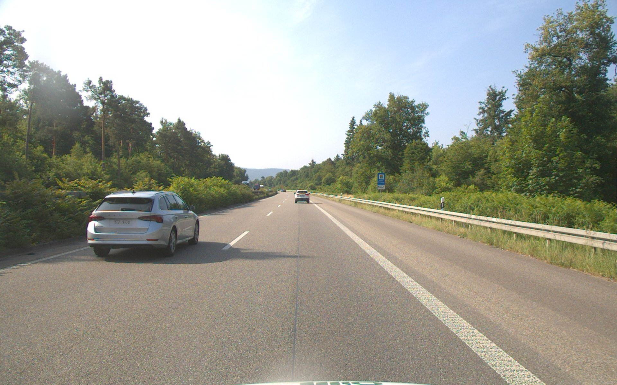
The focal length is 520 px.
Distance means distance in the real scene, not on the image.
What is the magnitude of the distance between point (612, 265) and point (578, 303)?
3.00m

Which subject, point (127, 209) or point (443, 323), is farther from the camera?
point (127, 209)

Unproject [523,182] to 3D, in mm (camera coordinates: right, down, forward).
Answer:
(8610, -265, 21253)

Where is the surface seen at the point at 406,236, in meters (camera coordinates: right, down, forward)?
(3.17, 1.54, 17.74)

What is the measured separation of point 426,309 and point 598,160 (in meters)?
43.0

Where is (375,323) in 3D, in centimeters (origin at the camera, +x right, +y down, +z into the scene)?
(72, 149, 604)

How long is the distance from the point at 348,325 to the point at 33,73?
249 feet

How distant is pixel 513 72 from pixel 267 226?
123 ft

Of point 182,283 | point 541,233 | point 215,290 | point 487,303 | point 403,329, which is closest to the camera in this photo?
point 403,329

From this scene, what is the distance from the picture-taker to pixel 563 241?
12.3 meters

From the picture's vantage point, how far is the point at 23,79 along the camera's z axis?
201 feet

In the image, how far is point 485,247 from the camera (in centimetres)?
1455

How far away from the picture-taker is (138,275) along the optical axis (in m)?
9.32

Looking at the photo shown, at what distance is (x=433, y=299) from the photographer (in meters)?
7.32

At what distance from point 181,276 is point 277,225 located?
13339mm

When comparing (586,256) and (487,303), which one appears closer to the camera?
(487,303)

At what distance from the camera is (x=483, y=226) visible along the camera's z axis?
1714 cm

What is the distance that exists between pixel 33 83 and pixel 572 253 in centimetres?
7109

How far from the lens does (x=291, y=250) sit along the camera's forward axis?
1333 centimetres

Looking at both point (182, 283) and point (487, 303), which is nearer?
point (487, 303)

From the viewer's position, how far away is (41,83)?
67.7 metres

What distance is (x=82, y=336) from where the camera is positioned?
5347mm

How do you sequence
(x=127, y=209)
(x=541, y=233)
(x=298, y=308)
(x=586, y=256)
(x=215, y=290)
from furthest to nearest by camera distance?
(x=541, y=233) → (x=586, y=256) → (x=127, y=209) → (x=215, y=290) → (x=298, y=308)
